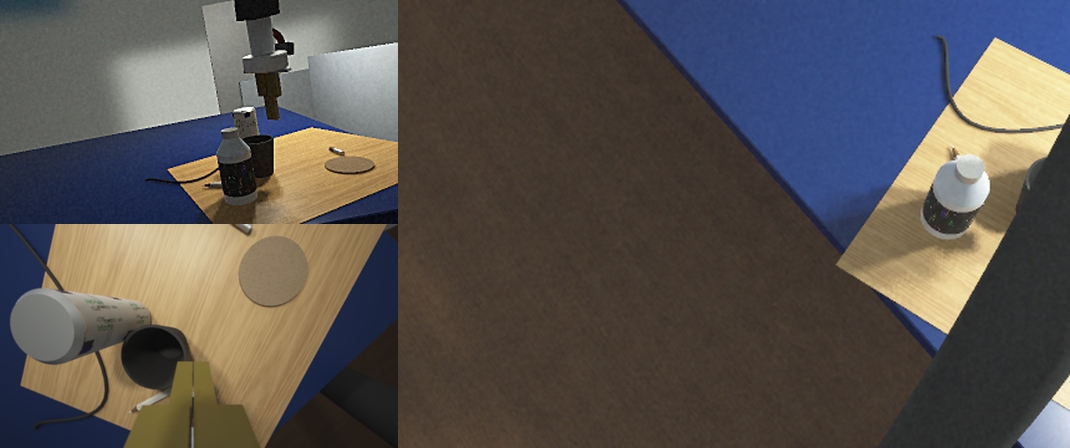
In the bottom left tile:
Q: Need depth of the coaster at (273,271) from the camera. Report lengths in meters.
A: Somewhere near 0.215 m.
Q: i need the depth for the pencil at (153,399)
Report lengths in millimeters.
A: That's 248 mm.
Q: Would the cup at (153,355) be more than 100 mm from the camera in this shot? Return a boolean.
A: True
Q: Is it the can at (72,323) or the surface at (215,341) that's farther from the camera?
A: The more distant is the surface at (215,341).
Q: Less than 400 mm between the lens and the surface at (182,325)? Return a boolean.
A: True
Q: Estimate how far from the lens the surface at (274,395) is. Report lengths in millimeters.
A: Approximately 245 mm.
